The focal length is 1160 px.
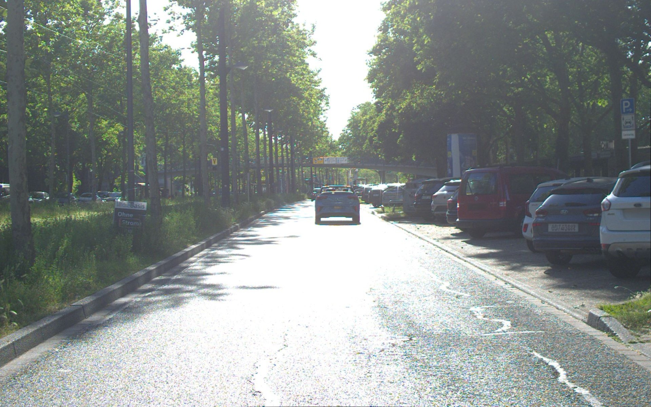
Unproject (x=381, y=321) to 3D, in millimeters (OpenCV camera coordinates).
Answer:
(646, 1344, 12881)

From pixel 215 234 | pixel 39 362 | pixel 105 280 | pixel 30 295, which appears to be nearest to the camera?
pixel 39 362

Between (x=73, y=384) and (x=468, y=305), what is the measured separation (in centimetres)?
687

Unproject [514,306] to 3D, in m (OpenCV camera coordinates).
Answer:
(2.40, 1.33, 14.58)

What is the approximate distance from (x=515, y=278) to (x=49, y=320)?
869cm

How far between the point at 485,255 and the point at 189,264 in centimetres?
616

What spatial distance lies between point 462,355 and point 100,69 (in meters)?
66.8

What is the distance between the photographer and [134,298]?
50.6 ft

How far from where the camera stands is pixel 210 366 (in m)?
9.67

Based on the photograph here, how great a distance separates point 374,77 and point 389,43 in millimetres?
2354

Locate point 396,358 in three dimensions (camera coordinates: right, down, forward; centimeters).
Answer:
(65, 139, 1023)

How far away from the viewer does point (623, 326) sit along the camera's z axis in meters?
11.8

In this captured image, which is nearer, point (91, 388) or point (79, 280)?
point (91, 388)

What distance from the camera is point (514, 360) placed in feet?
33.0

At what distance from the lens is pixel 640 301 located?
44.3ft

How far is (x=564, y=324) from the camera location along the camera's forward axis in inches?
500

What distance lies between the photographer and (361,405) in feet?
26.7

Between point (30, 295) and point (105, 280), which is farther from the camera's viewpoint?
point (105, 280)

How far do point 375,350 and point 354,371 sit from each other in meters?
1.07

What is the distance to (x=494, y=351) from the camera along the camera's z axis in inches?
420

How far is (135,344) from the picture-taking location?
10969 mm

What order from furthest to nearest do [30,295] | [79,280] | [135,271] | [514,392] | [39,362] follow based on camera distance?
1. [135,271]
2. [79,280]
3. [30,295]
4. [39,362]
5. [514,392]
